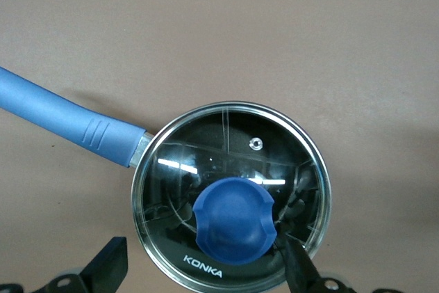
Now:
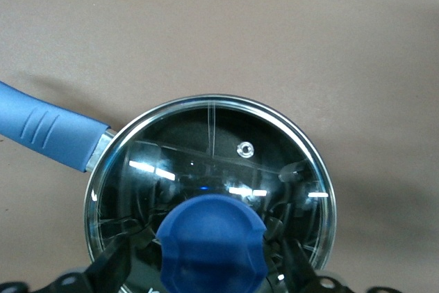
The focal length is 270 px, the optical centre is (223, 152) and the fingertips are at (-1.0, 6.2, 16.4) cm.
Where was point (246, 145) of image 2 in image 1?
[256, 140]
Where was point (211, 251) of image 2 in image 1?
[233, 219]
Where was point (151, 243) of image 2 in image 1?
[180, 225]
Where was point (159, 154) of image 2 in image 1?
[183, 152]
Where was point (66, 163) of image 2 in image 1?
[114, 161]
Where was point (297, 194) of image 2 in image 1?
[299, 180]
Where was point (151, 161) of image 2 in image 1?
[176, 158]
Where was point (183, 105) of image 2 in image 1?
[206, 111]
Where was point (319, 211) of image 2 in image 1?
[318, 195]
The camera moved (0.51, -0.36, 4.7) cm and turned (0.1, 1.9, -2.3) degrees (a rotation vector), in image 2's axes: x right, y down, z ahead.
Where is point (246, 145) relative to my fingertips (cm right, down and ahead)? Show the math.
Match in image 1: (256, 140)
Lens distortion: small
Corrected for the turn = (256, 140) rotated by (-0.1, -1.9, 2.3) degrees = (247, 142)
Parallax in y = 142 - 145 = -3 px, too small to triangulate
Depth by eye: about 18.0 cm
Right of the camera = (x - centre x) * depth / focal length = (246 - 223) * 18.0 / 270 = 1.5 cm
Down from the camera = (y - centre y) * depth / focal length = (145 - 152) * 18.0 / 270 = -0.5 cm
Offset = (right, down, depth) - fingertips = (1.5, -0.5, 18.0) - (-1.0, 6.2, 16.4) = (2.5, -6.7, 1.6) cm
Between the fingers? no
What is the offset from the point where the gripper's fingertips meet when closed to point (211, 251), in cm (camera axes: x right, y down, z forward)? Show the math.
Match in image 1: (233, 219)
Lens distortion: small
Corrected for the turn = (233, 219) rotated by (-0.1, -1.9, 2.3) degrees = (221, 220)
Parallax in y = 220 - 251 = -31 px
Pixels from centre = 220 - 152 = 68 px
Depth = (focal length * move down - pixels from centre * move ahead) / parallax = (270 * (-0.36) - 68 * 4.7) / (-31) = (-97.2 - 319.6) / (-31) = -416.8 / (-31) = 13.4 cm
Right of the camera = (x - centre x) * depth / focal length = (211 - 223) * 13.4 / 270 = -0.6 cm
Down from the camera = (y - centre y) * depth / focal length = (251 - 152) * 13.4 / 270 = 4.9 cm
Offset = (right, down, depth) - fingertips = (-0.6, 4.9, 13.4) - (-1.0, 6.2, 16.4) = (0.4, -1.3, -3.0) cm
Between the fingers? maybe
